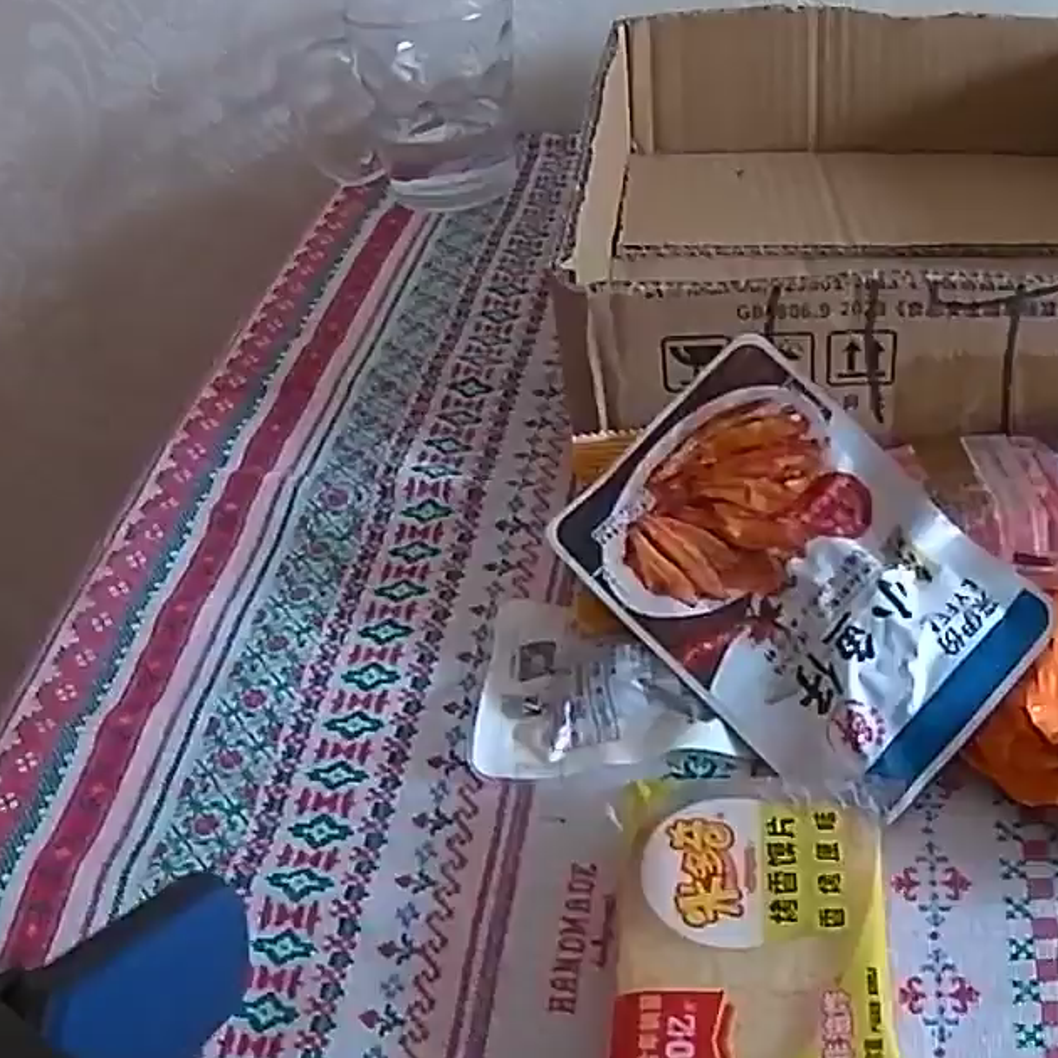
Starting your eye at the silver-blue pouch in the image and moving it to the small silver packet @ 571,707, does your gaze move left or right? left
In a coordinate system for this image where y increases upward, would the small silver packet @ 571,707 get a higher y value than the small yellow packet @ 756,959? yes
If the frame were rotated by one half-turn, where would the small yellow packet @ 756,959 sit relative to the pink packet @ 1042,506, right or left? right
If the pink packet @ 1042,506 drifted to the left in the image and the small silver packet @ 571,707 didn't move, would the two get closer horizontally? yes
